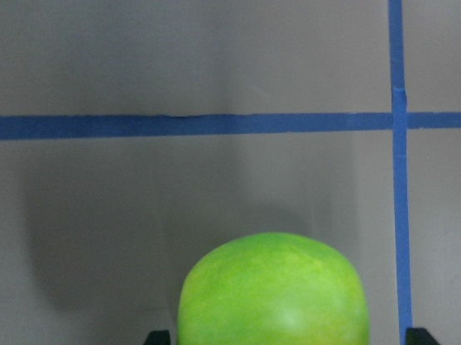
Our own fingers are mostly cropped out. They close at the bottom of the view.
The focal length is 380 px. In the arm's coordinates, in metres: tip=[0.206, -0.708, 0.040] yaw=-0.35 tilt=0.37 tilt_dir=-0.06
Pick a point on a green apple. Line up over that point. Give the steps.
Green apple: pixel (274, 316)
Where the gripper would land: (285, 337)
Offset right in the picture ≈ -0.012 m
Offset up in the picture ≈ 0.016 m
Picture right, in the arm's axes = (cos(yaw), sin(yaw)) = (cos(-0.35), sin(-0.35)) = (0.939, -0.343)
Picture up, in the arm's axes = (-sin(yaw), cos(yaw)) = (0.343, 0.939)
Move = offset right × picture right + offset up × picture up = -0.012 × (0.939, -0.343) + 0.016 × (0.343, 0.939) = (-0.006, 0.019) m
Goal = tip + move = (0.206, -0.708) + (-0.006, 0.019) = (0.200, -0.689) m
Length of the move = √((-0.006)² + 0.019²) = 0.01992 m
Already lined up (within 0.02 m)? 0.01992 < 0.02, so yes
